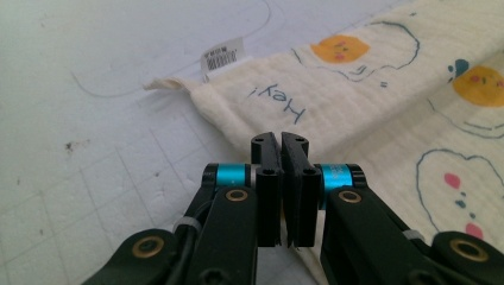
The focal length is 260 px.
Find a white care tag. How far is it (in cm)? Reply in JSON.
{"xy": [225, 56], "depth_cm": 16.6}
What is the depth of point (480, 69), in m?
0.163
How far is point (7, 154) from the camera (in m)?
0.135
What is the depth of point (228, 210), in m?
0.064
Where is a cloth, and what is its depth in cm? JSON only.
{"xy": [388, 92], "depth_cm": 13.1}
